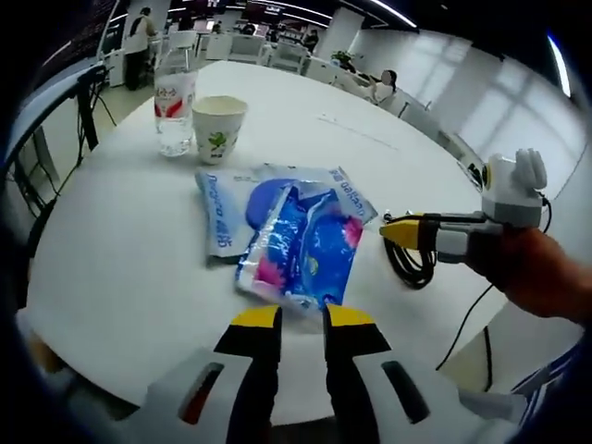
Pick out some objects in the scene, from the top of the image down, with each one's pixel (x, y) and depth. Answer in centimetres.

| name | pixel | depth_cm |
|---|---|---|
| white office chair | [290, 57] | 218.1 |
| green potted plant | [343, 57] | 255.8 |
| clear plastic bottle | [176, 76] | 14.0 |
| white office chair | [387, 104] | 269.1 |
| paper cup | [217, 121] | 18.7 |
| white blue plastic package | [227, 193] | 20.7 |
| blue plastic packet | [302, 257] | 17.5 |
| black coiled cable | [414, 275] | 24.0 |

